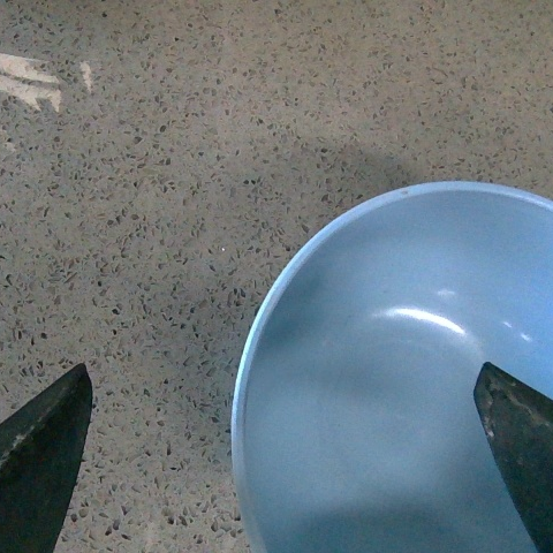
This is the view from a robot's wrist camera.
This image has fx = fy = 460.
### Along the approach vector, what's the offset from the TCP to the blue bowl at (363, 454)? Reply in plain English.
The blue bowl is 0.025 metres ahead.

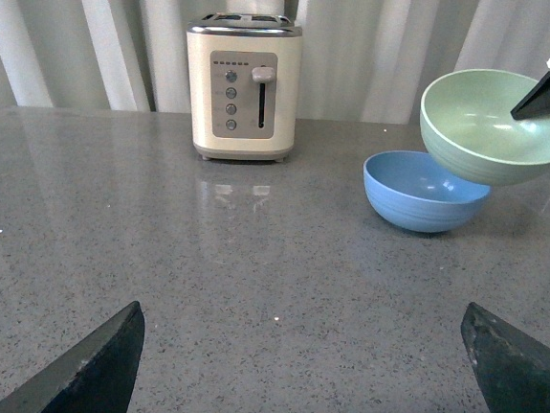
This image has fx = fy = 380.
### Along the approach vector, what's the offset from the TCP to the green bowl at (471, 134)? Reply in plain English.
The green bowl at (471, 134) is 0.325 metres ahead.

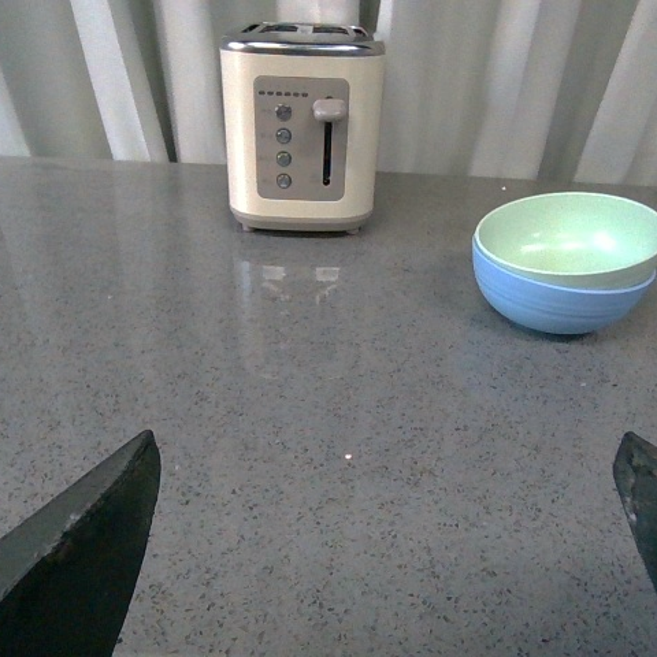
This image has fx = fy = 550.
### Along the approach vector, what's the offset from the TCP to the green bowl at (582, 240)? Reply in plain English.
The green bowl at (582, 240) is 0.364 metres ahead.

